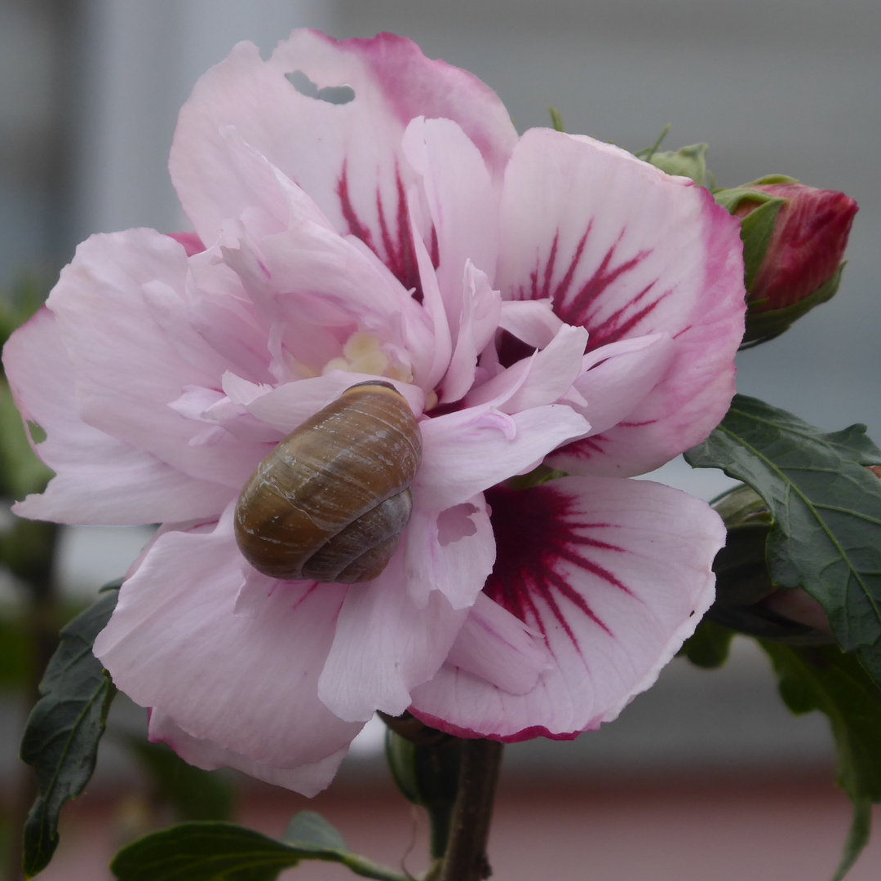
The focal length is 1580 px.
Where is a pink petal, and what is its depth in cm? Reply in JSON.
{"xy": [329, 130], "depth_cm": 19.4}
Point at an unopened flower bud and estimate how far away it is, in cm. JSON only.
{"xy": [788, 250], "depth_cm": 19.0}
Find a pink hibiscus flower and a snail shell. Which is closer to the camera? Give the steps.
Pink hibiscus flower: at (484, 378), depth: about 19.0 cm
Snail shell: at (333, 491), depth: about 16.4 cm
Compare the depths: 16.4 < 19.0
Closer: snail shell
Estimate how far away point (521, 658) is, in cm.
17.5
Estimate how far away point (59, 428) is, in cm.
19.9
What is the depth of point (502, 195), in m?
0.19
